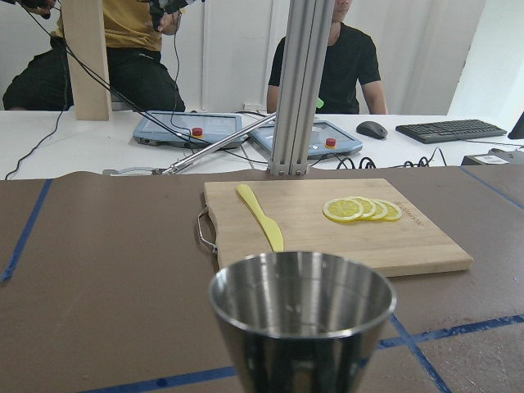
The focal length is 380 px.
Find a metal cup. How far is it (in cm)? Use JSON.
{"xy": [300, 315], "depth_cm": 14.4}
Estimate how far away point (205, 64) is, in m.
2.415
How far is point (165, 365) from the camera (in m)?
0.337
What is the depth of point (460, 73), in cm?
221.5
